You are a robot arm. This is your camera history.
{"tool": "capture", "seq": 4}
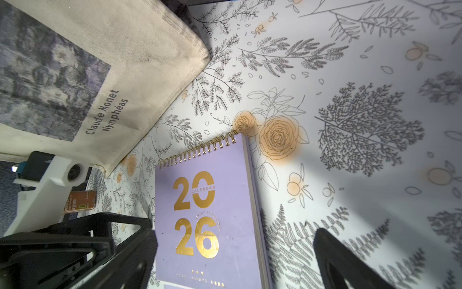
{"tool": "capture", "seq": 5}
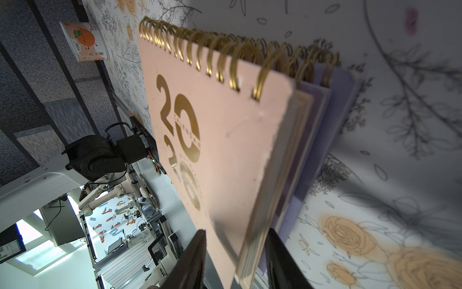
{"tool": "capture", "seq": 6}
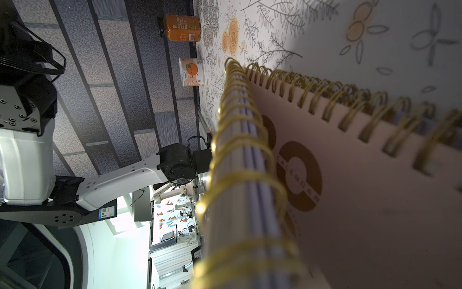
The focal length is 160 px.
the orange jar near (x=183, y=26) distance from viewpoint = 16 inches
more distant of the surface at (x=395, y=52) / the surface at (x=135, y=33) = the surface at (x=135, y=33)
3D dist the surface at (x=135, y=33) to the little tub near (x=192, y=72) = 9 inches
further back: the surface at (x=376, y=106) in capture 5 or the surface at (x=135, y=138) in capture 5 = the surface at (x=135, y=138) in capture 5
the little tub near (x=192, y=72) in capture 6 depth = 18 inches
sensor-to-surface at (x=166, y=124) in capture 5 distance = 6 inches
